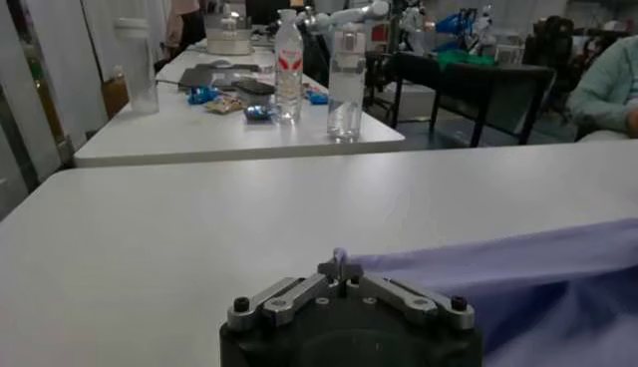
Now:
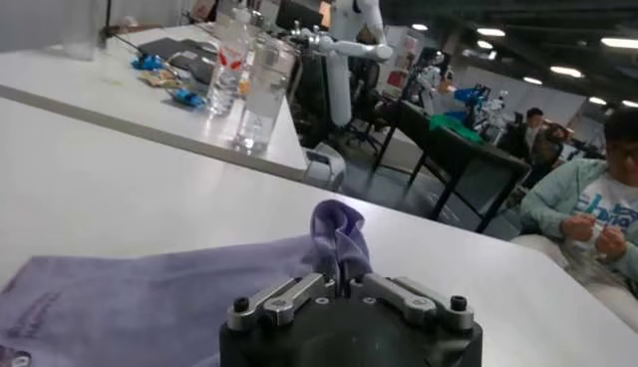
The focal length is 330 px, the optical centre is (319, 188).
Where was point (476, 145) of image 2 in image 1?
[494, 67]
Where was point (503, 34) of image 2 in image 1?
out of view
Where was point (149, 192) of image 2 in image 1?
[325, 201]
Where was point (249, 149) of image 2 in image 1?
[350, 137]
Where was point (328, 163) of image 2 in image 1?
hidden
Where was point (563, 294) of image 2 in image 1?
out of view
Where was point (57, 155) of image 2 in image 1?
[231, 195]
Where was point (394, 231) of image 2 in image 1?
[522, 165]
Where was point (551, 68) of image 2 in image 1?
out of view
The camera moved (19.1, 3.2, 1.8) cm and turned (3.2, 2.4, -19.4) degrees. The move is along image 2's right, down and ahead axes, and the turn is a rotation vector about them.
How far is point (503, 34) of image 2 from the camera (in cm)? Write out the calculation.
In image 1: out of view, so can't triangulate
Depth by eye ~ 689.8 cm
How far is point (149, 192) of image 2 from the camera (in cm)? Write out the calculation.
In image 1: (325, 201)
Lens distortion: small
Corrected for the turn = (325, 201) rotated by (-3.2, -2.4, 19.4) degrees = (304, 218)
Disparity in x = 304 - 149 = 155 px
Pixels from centre = 304 - 319 = -15 px
Depth = (focal length * move right - pixels from centre * move ahead) / disparity = (330 * 19.1 - (-15) * 1.8) / 155 = (6303 - (-27)) / 155 = 6330 / 155 = 40.8 cm
